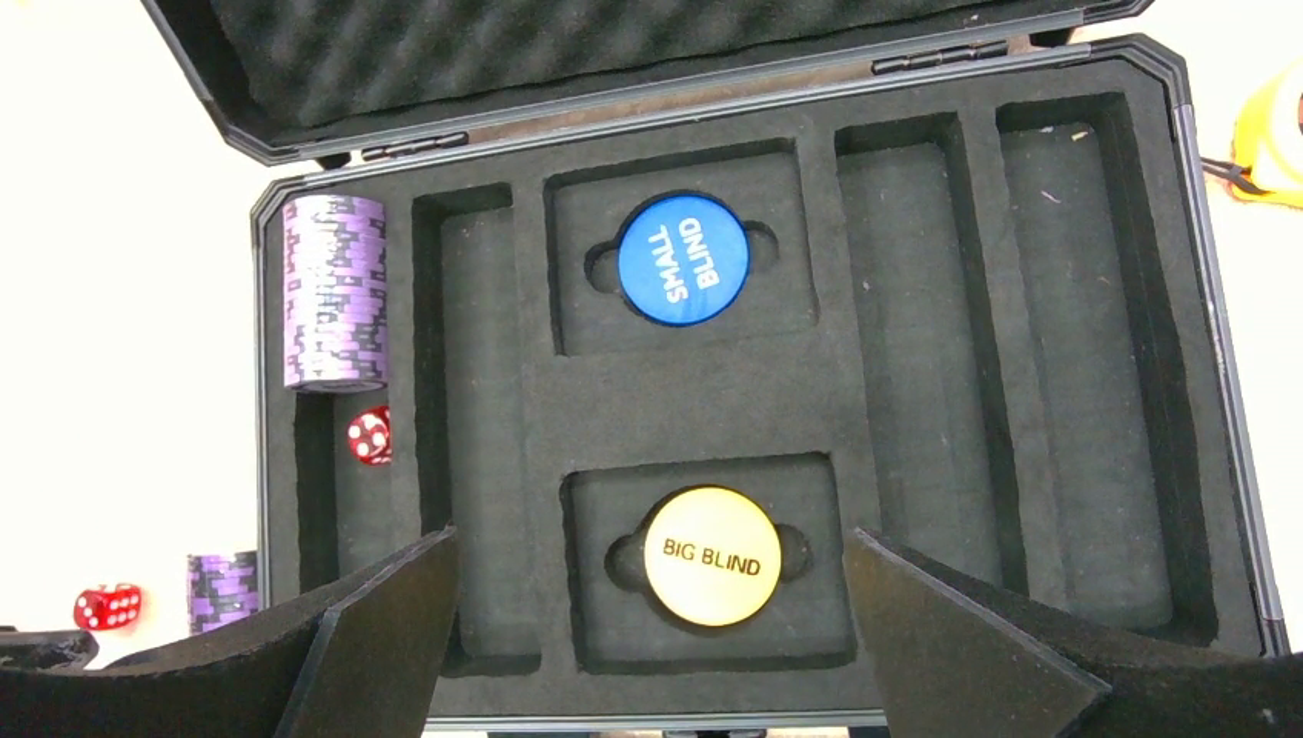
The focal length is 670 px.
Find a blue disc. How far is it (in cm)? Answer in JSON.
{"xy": [686, 254], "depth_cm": 24.6}
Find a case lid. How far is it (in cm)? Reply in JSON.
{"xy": [323, 77], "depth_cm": 25.1}
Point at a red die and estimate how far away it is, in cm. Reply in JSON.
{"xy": [106, 608], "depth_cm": 30.1}
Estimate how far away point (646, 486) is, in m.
0.24
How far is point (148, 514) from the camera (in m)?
0.32
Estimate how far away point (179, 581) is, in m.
0.31
